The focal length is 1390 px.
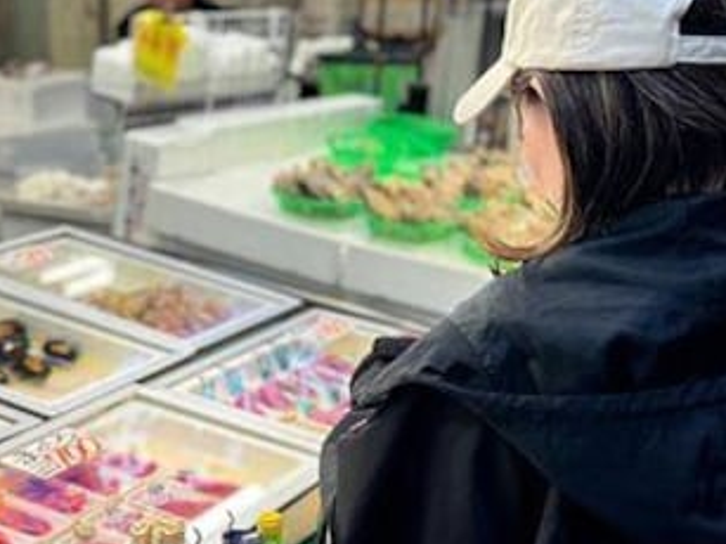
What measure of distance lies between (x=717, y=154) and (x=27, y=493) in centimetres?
158

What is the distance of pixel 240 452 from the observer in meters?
2.87

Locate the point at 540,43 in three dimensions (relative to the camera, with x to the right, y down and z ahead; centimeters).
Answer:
(17, -22, 143)

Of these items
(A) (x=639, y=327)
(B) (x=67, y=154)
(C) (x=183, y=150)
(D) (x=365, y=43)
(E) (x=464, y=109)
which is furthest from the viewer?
(D) (x=365, y=43)

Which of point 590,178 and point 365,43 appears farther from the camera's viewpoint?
point 365,43

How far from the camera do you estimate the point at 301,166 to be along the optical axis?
4.09 metres

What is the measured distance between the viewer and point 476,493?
4.49 ft

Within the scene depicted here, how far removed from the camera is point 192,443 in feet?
9.53

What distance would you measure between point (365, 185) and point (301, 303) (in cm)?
42

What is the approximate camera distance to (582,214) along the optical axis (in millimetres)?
1425

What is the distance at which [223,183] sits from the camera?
4105 mm

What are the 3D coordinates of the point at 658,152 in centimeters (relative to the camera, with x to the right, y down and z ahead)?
(29, -11, 140)

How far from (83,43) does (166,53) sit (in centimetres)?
489

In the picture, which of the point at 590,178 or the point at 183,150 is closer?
the point at 590,178

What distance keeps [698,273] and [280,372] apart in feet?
6.67

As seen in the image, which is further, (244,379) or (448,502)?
(244,379)

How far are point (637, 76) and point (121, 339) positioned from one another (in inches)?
83.0

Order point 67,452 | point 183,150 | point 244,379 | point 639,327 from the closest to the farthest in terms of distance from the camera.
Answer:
point 639,327 < point 67,452 < point 244,379 < point 183,150

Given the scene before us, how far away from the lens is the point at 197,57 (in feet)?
14.9

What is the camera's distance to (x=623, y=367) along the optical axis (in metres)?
1.32

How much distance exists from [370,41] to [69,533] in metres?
3.90

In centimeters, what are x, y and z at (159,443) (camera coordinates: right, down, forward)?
(-43, 36, 290)

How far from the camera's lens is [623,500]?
4.29 feet
